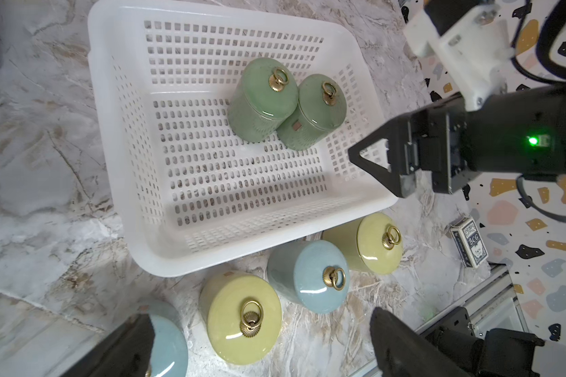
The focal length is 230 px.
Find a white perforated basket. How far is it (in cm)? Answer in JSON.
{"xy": [215, 197], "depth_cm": 32.3}
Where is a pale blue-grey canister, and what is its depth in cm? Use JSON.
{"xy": [307, 265], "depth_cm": 26.4}
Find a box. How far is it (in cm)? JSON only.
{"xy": [465, 233], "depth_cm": 49.6}
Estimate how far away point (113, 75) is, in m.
0.22
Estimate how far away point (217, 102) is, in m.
0.35
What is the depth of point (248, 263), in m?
0.33
